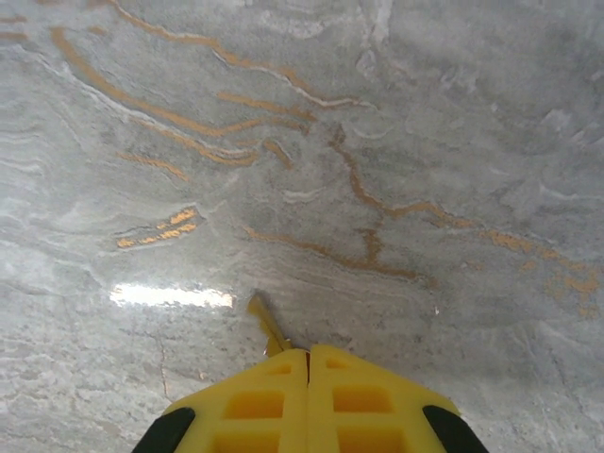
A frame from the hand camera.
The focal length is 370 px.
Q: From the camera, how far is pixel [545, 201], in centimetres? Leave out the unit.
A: 8.3
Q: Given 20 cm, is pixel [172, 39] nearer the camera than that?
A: Yes.
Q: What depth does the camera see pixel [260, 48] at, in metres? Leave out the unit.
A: 0.079
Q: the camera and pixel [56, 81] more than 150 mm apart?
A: No.
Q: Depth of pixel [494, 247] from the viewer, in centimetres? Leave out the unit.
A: 8.6
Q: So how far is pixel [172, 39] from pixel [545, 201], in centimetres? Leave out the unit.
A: 9.1
